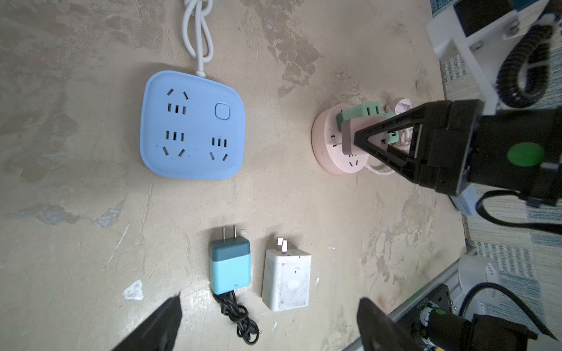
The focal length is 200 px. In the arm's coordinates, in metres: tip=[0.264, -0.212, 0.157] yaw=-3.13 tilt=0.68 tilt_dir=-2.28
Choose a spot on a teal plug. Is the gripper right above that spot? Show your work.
Teal plug: at (229, 251)
Where the gripper would land: (211, 222)
Gap right in the picture ≈ 0.014 m
Gap up in the picture ≈ -0.027 m
Picture right, in the arm's axes = (cos(yaw), sin(yaw)) = (cos(-3.13), sin(-3.13)) = (-1.000, -0.012)
Picture up, in the arm's axes = (-sin(yaw), cos(yaw)) = (0.012, -1.000)
Move = gap right · picture right + gap up · picture up = 0.014 · (-1.000, -0.012) + (-0.027) · (0.012, -1.000) = (-0.014, 0.027) m
Target = tip + move = (0.264, -0.212) + (-0.014, 0.027) = (0.250, -0.185) m
Length of the move = √((-0.014)² + 0.027²) = 0.030 m
Lined up (within 0.02 m)? 0.030 ≥ 0.02, so no
